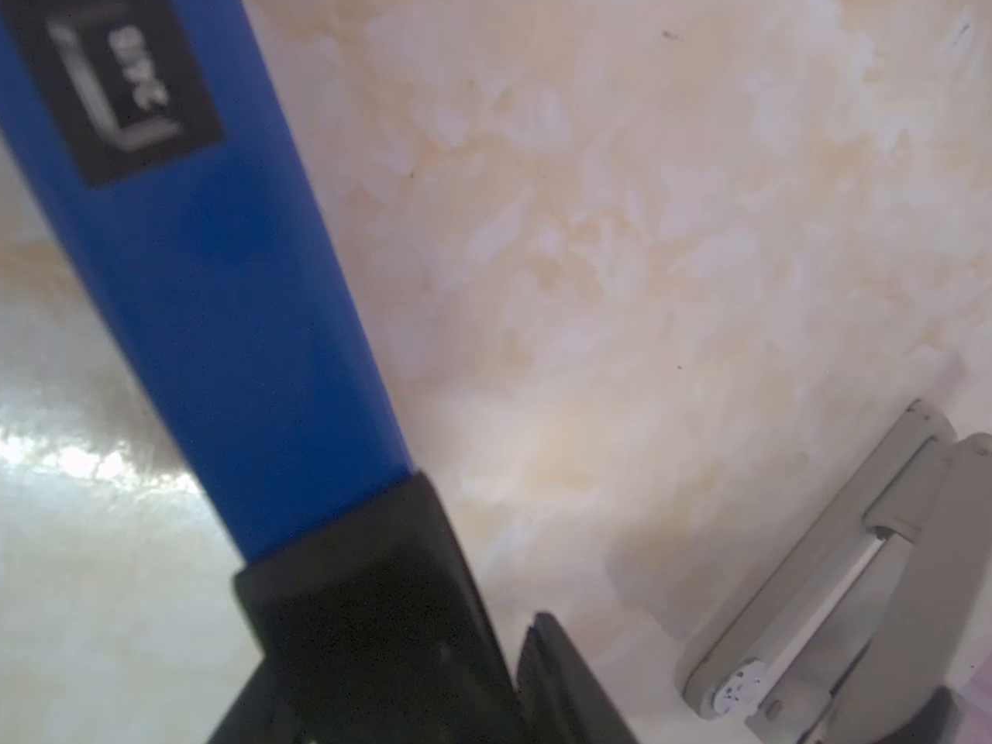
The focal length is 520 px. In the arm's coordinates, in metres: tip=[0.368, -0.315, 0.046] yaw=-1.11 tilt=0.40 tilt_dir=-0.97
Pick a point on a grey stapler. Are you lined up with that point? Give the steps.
Grey stapler: pixel (890, 566)
Spot straight below the gripper: (413, 646)
Error right in the image ≈ 0.203 m
Error up in the image ≈ -0.070 m (measured parallel to the ground, though from here the point appears above the landing spot)
Image right, in the arm's axes = (cos(yaw), sin(yaw)) = (cos(-1.11), sin(-1.11)) = (0.445, -0.896)
Image up, in the arm's axes = (-sin(yaw), cos(yaw)) = (0.896, 0.445)
Move = error right * image right + error up * image up = 0.203 * (0.445, -0.896) + (-0.070) * (0.896, 0.445) = (0.028, -0.213) m
Goal = tip + move = (0.368, -0.315) + (0.028, -0.213) = (0.396, -0.528) m
Distance to move = sqrt(0.028^2 + (-0.213)^2) = 0.215 m
Lined up (within 0.02 m)? 0.215 >= 0.02, so no
